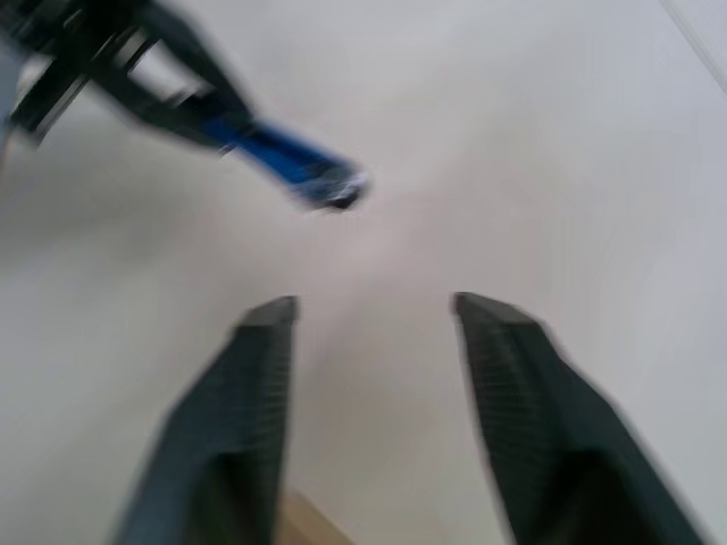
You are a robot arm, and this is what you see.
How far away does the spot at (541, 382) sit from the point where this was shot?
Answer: 6.5 centimetres.
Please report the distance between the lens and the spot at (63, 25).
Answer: 16.0 centimetres.
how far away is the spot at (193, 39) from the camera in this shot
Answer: 16.2 centimetres.
